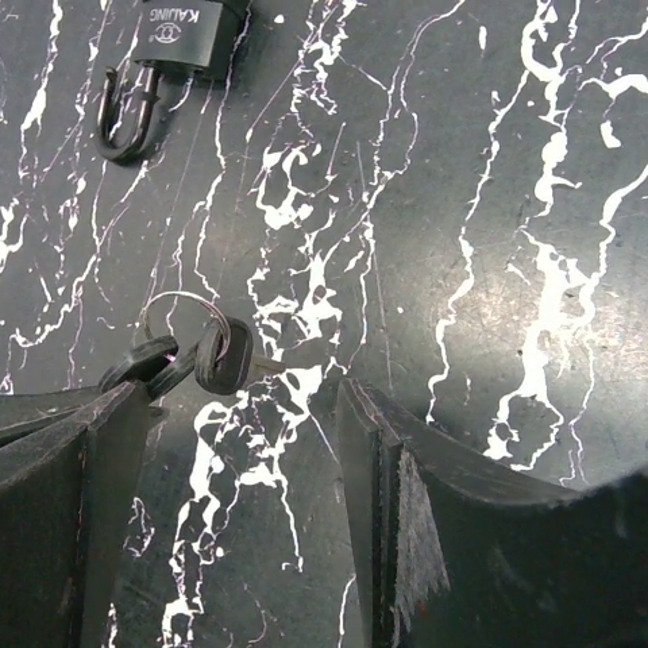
Q1. right or left: to end up in the horizontal centre of the frame, which way does the key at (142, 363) move?
A1. right

Q2. With respect to the padlock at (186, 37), where is the key in depth from the camera: farther or closer?
A2. closer

Q3. Which way must the padlock move, left or right in the image, to line up with the gripper?
A3. right

Q4. On the screen, to get to the padlock, which vertical direction does the key need to take?
A4. up

